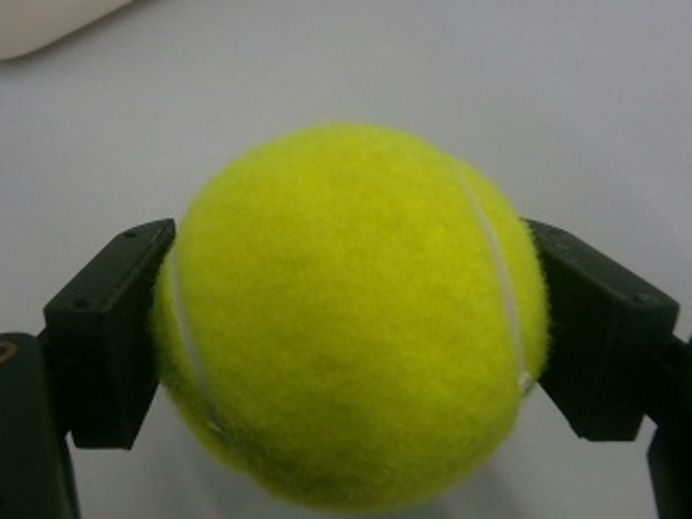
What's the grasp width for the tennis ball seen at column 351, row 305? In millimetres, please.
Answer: 59 millimetres
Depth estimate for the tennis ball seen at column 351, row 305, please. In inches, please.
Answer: 2.5 inches
